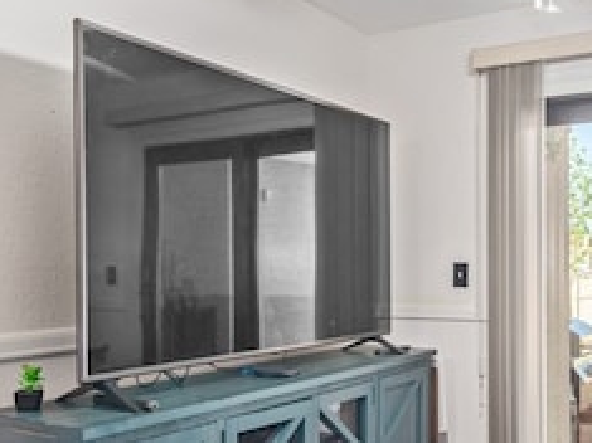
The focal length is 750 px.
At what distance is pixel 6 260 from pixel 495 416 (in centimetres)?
232

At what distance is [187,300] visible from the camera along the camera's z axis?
7.95 feet

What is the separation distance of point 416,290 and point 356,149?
0.90 meters

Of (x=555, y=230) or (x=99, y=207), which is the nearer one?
(x=99, y=207)

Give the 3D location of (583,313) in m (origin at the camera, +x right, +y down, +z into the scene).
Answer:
(1.39, 0.45, 3.44)

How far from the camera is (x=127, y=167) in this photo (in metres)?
2.24

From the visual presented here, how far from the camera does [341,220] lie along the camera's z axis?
3264mm

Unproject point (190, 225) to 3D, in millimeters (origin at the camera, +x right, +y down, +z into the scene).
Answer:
(-325, 18, 2441)

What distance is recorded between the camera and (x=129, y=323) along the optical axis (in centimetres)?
223

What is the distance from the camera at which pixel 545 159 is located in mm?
3507

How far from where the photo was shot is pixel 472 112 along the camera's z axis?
372 cm

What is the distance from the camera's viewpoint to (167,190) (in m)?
2.36

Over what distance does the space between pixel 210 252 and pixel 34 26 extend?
2.87 feet

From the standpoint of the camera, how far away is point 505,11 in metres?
3.66

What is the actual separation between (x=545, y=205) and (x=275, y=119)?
145 cm

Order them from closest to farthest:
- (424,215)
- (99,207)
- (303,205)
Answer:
(99,207)
(303,205)
(424,215)

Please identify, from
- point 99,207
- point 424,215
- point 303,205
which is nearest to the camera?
point 99,207

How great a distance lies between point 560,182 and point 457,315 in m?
0.83

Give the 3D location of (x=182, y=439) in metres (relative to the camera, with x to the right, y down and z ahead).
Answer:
(-0.32, 0.64, 2.18)

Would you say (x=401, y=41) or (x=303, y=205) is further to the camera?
(x=401, y=41)

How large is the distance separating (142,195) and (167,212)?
11cm

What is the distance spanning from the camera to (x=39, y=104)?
244 centimetres
